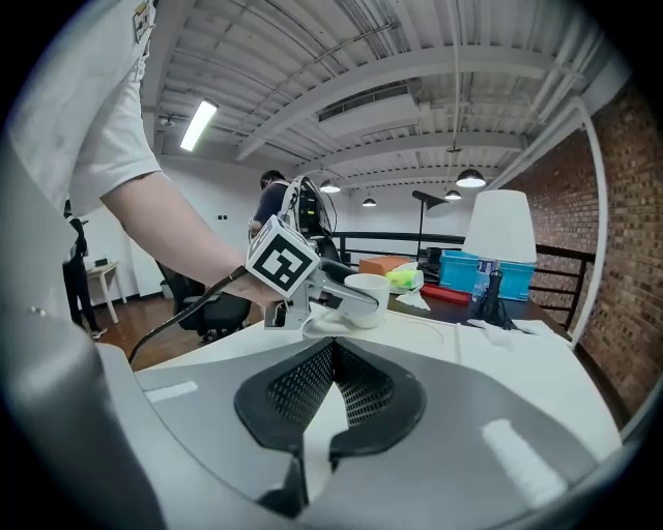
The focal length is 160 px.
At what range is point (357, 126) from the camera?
2.060 meters

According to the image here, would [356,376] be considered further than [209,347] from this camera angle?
No

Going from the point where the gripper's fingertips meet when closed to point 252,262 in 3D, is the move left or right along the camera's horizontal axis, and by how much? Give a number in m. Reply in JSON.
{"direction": "left", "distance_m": 0.084}

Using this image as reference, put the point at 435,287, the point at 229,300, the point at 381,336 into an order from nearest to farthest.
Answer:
the point at 381,336
the point at 435,287
the point at 229,300

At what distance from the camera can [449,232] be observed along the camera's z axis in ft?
13.974

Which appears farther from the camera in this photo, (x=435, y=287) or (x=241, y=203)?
(x=241, y=203)

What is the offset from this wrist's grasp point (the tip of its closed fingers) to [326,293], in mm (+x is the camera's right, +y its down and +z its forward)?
(-2, -11, 100)

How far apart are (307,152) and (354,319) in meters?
4.444

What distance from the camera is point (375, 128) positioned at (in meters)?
2.270

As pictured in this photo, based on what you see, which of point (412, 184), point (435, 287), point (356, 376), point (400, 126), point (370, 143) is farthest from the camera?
point (412, 184)

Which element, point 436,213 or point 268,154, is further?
point 268,154

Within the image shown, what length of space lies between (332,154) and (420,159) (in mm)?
2363

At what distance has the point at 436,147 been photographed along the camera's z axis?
231.9 centimetres

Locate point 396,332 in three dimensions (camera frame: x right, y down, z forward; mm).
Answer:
(104, 117, 237)

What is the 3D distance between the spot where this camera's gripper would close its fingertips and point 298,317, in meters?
0.113

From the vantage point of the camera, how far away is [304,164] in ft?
13.575

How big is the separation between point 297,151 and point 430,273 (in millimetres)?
4132

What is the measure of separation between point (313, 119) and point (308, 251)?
3.286 m

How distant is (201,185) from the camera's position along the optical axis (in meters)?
2.525

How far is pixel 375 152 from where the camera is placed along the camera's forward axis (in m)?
3.018

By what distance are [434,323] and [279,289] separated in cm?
27.2

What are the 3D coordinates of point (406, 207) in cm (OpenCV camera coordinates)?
(244.7, -183.7, 483.0)

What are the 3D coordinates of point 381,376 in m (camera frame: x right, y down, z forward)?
(0.022, 0.052, 0.060)

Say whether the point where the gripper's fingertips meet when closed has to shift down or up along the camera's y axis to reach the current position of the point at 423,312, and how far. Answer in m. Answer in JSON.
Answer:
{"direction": "down", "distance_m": 0.104}

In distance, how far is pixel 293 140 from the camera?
288.7cm

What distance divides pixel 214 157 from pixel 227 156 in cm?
29.3

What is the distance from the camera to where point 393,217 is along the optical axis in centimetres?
513.7
